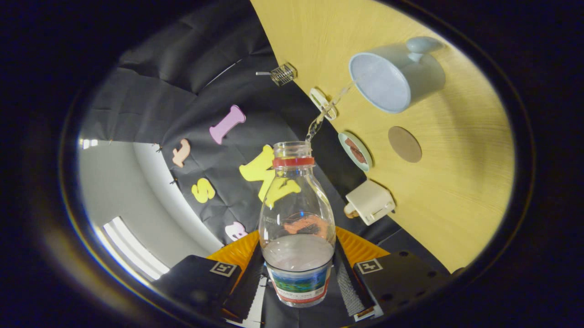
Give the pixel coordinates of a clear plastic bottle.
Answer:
(296, 214)

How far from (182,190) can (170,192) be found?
325mm

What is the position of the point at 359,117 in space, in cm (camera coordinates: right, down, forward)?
(19.2, -18.3, 40.3)

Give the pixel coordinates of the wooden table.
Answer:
(456, 191)

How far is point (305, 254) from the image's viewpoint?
0.085m

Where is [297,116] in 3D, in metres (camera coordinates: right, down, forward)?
(0.006, -0.346, 0.795)

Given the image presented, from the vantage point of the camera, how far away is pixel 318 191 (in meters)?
0.103

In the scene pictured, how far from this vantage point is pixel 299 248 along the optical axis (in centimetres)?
8.6

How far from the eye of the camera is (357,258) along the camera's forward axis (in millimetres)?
76

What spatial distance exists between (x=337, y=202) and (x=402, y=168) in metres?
0.564

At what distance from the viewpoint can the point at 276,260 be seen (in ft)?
0.283

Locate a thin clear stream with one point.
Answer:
(326, 111)

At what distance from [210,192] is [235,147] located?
1.633ft

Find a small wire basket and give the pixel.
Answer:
[283,74]

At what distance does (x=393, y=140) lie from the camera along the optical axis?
300 millimetres

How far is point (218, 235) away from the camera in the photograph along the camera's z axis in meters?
1.147

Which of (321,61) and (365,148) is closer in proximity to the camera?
(321,61)

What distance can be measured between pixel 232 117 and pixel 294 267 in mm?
1006

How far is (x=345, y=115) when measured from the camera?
0.493 metres

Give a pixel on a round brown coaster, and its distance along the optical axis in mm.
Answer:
(404, 144), 259 mm

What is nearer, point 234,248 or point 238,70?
point 234,248

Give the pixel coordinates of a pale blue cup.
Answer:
(392, 79)

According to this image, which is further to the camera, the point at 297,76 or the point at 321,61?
the point at 297,76
